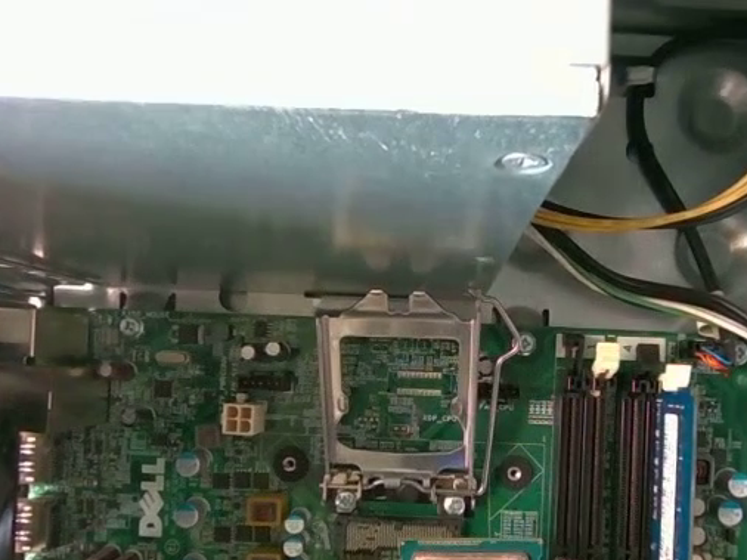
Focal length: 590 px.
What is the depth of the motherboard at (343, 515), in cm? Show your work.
Actual span ≈ 23.7 cm
Endpoints: (34, 507), (744, 527)
Span in pixels = √((744 − 34)² + (527 − 507)²) = 710 px
Distance from the camera = focal length × actual span / span in pixels = 590 × 23.7 / 710 = 19.7 cm
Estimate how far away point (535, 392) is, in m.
0.20
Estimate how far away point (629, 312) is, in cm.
20.1
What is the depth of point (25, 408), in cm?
16.7
